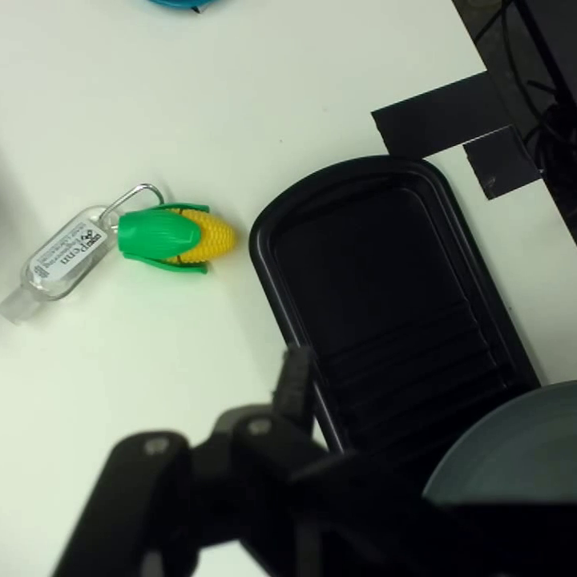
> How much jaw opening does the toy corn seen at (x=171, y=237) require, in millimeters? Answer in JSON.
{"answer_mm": 47}
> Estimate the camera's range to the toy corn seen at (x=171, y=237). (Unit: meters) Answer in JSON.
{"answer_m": 0.386}
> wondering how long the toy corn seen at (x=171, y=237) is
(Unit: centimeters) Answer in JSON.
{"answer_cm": 7.5}
